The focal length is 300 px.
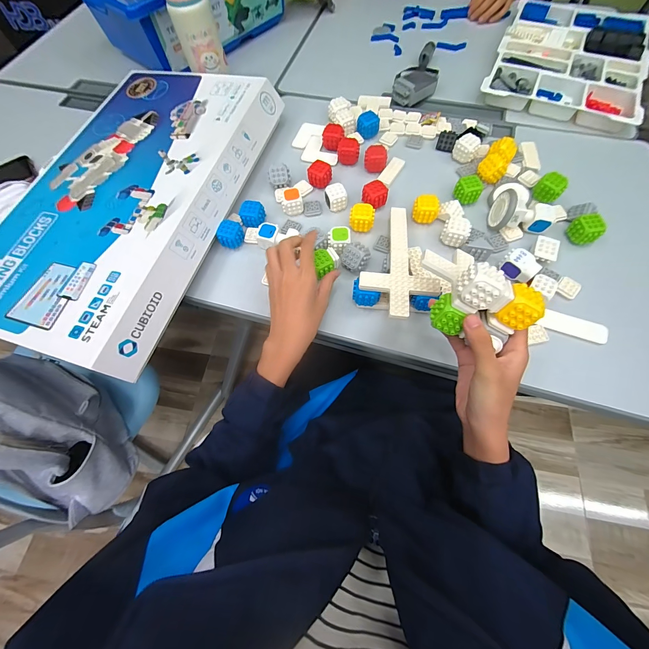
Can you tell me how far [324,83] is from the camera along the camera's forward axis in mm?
656

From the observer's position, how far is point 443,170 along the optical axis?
527 mm

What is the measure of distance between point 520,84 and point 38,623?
3.070ft

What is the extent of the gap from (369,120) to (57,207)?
533 millimetres

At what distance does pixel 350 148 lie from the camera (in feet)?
1.708

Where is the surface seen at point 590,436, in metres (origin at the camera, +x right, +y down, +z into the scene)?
(0.831, 0.349, 0.935)

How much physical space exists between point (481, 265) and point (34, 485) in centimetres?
74.3

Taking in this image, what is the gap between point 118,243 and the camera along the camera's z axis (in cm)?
41.4

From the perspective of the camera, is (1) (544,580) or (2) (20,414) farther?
(2) (20,414)

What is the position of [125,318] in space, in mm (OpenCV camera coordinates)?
(-244, -7, 366)

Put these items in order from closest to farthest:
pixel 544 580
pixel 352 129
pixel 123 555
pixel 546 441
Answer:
pixel 123 555
pixel 544 580
pixel 352 129
pixel 546 441

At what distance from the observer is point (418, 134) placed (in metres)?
0.553

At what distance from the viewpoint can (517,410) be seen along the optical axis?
0.983 metres

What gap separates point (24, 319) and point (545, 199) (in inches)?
29.31

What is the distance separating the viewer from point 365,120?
0.546m

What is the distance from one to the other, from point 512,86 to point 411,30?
12.14 inches

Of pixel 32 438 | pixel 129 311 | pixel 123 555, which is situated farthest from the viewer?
pixel 32 438

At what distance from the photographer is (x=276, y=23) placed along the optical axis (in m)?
0.755

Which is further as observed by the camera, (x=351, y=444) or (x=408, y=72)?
(x=408, y=72)

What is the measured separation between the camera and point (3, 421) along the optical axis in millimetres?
388

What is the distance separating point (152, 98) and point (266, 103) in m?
0.218

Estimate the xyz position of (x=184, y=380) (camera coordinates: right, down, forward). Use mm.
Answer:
(-481, 193, 1026)

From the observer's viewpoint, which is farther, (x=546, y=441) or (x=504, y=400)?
(x=546, y=441)
